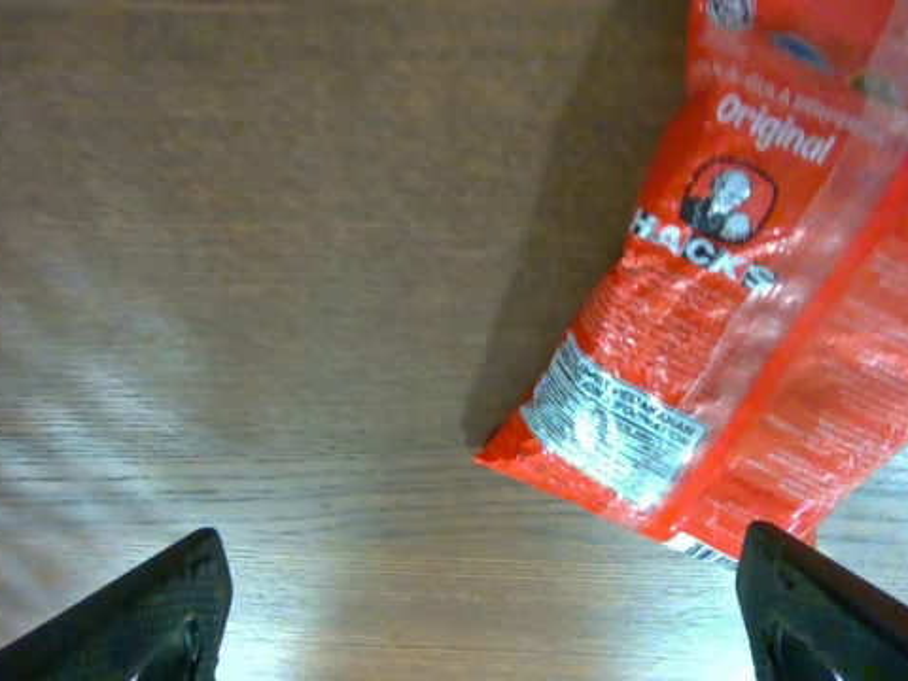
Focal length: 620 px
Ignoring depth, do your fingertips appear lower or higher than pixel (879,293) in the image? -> Lower.
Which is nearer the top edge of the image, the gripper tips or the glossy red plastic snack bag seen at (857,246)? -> The glossy red plastic snack bag seen at (857,246).
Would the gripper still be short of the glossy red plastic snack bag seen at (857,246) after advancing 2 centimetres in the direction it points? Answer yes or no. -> Yes.
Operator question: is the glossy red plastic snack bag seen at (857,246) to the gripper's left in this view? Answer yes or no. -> No.
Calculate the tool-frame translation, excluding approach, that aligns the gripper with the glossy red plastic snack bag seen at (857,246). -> Right 8.0 centimetres; up 3.3 centimetres.
